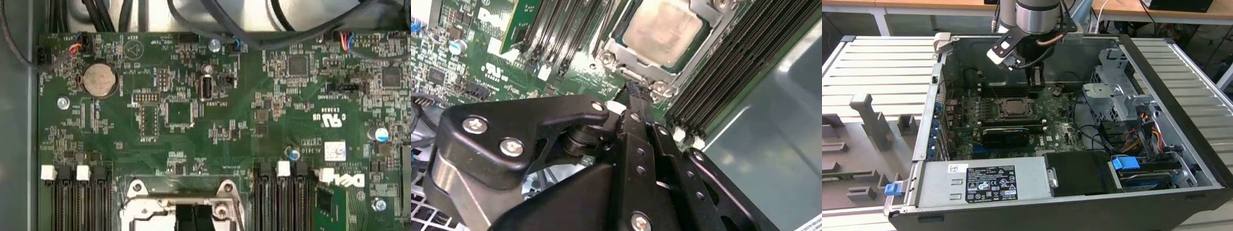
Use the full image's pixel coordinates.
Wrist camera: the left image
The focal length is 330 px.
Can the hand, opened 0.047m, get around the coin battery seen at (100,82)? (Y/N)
Y
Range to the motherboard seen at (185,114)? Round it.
Roughly 0.20m from the viewpoint.
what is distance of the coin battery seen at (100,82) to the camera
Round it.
Estimated at 0.20m.
